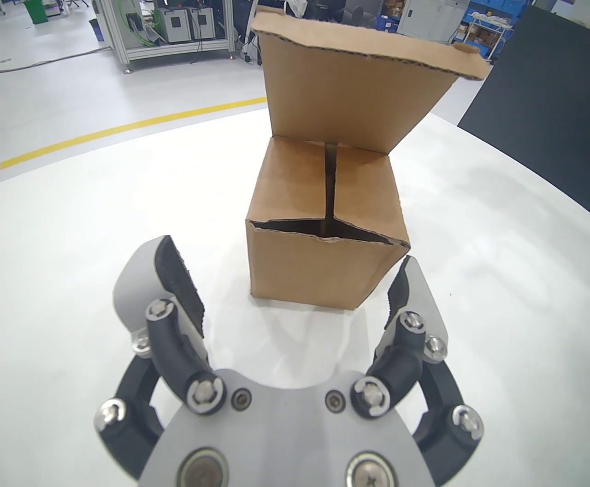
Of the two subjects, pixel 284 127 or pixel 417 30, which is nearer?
pixel 284 127

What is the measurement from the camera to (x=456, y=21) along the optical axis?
13.038ft

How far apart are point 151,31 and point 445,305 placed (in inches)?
124.87

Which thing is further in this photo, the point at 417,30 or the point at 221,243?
the point at 417,30

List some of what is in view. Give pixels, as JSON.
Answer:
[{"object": "carton", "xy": [322, 230]}]

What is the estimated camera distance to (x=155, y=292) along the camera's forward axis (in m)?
0.082

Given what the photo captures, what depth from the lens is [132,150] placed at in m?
0.266

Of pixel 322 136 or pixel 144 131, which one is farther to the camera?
pixel 144 131

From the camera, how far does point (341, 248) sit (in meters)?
0.108

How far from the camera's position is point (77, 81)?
187.2 cm

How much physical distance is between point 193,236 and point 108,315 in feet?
0.282

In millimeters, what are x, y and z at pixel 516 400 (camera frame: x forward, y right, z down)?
(136, 160, 107)

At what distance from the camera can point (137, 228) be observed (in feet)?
0.650

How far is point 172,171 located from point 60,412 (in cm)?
22.7

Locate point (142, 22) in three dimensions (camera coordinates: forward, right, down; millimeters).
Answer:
(1863, -1366, -2105)

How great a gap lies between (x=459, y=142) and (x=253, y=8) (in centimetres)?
294.1

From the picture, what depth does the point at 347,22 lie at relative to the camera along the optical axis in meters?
3.090

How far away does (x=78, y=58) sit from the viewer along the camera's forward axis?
230.0 centimetres
